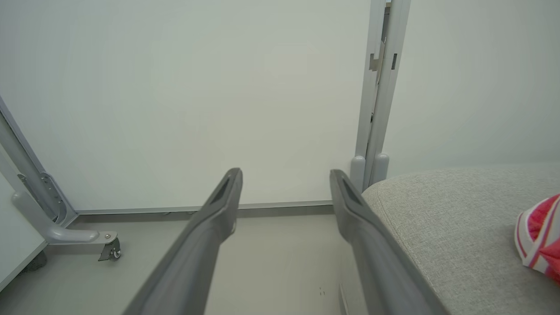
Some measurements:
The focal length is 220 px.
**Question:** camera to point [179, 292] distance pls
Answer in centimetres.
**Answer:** 5.8

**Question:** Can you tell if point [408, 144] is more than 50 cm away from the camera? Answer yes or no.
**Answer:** yes

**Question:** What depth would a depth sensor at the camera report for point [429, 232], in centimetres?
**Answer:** 25.6

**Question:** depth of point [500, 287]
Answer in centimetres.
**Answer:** 18.8

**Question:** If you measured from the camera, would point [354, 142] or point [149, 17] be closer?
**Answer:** point [149, 17]

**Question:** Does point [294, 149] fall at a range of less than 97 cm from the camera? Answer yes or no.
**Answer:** yes

